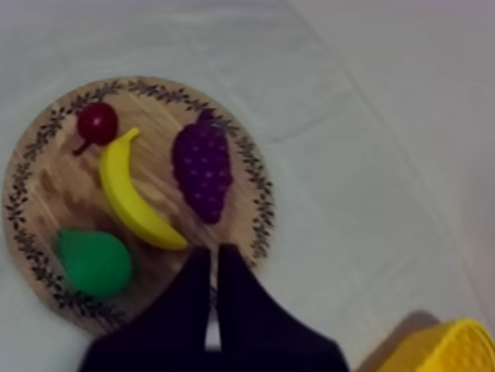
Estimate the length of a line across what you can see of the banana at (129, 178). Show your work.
Real size ≈ 12.3 cm
Edges: (113, 140), (158, 247)
Apparent size = √((158 - 113)² + (247 - 140)²) = 116 px
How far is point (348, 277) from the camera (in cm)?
45.4
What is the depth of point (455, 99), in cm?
44.7
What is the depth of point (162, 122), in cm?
44.8
